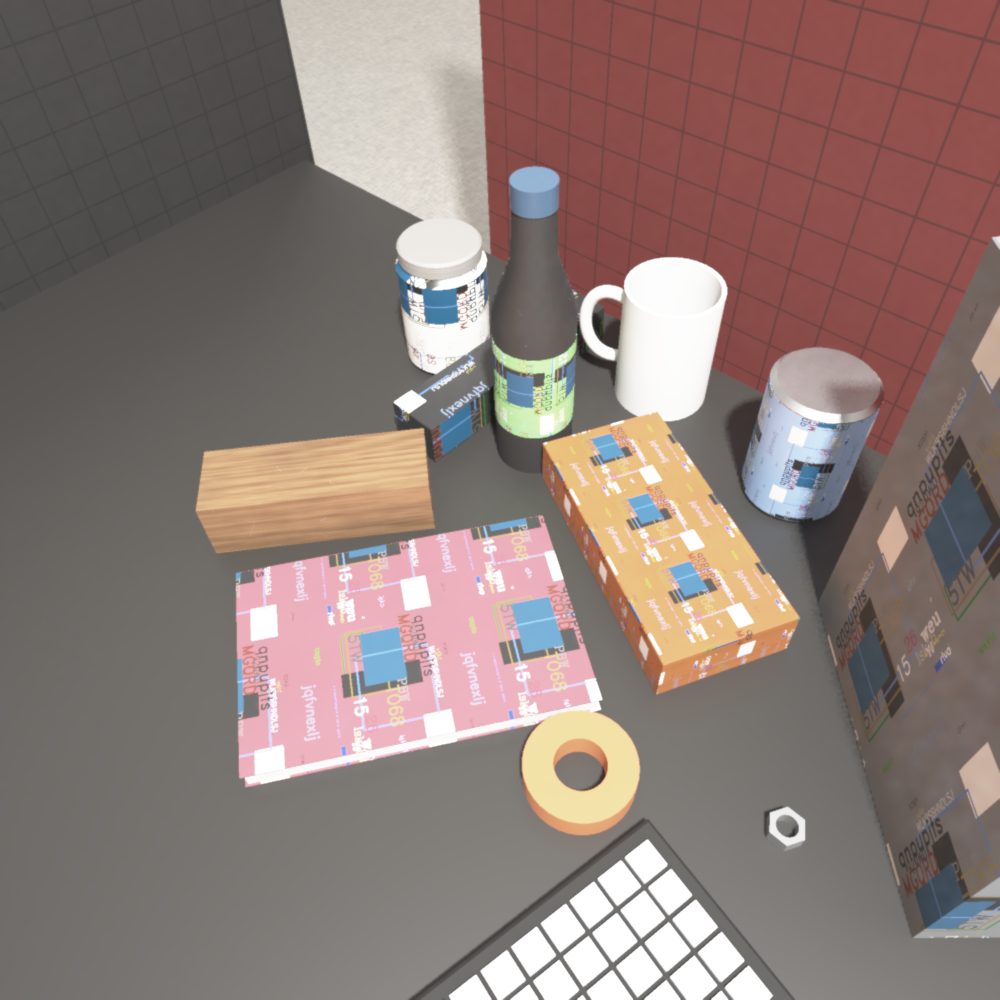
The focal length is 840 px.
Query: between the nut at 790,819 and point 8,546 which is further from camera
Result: Of the pair the nut at 790,819 and point 8,546, the one farther out is point 8,546.
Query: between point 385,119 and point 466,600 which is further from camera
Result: Of the pair point 385,119 and point 466,600, the one farther out is point 385,119.
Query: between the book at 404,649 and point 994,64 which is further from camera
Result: Of the pair the book at 404,649 and point 994,64, the one farther out is point 994,64.
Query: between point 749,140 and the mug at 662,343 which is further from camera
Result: Of the pair point 749,140 and the mug at 662,343, the one farther out is point 749,140.
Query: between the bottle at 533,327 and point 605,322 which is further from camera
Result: Of the pair the bottle at 533,327 and point 605,322, the one farther out is point 605,322.
